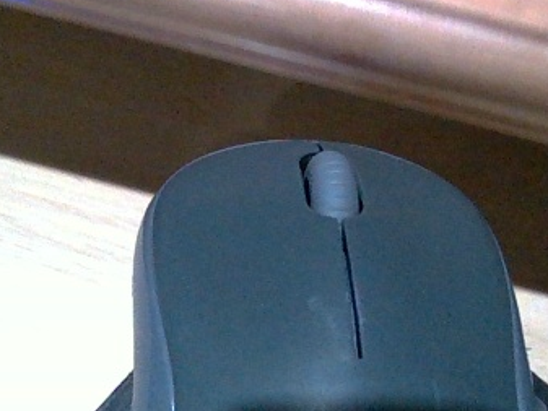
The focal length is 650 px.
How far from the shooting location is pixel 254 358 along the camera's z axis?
0.078m

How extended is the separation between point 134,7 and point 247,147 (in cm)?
3.2

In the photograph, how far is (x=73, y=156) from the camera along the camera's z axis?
175mm

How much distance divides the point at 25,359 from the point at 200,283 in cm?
8.0

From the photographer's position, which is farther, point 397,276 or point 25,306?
point 25,306

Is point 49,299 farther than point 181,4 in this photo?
Yes

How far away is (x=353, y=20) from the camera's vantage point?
0.105m

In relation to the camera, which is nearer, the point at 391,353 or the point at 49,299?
the point at 391,353

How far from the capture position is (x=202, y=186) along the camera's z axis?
97 mm

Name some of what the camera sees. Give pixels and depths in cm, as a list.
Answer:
- dark grey mouse [327,384]: 7.6 cm

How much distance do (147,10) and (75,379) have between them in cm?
8.3

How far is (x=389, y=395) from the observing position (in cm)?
7.7

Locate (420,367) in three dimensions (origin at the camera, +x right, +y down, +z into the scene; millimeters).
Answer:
(18, 20, 80)

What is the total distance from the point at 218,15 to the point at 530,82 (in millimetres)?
52

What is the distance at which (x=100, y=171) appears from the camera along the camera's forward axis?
0.569 feet

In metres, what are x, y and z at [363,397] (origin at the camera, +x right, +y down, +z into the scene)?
(0.011, 0.023, 0.076)

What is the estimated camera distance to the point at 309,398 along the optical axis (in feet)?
0.246

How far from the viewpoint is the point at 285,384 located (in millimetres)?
76
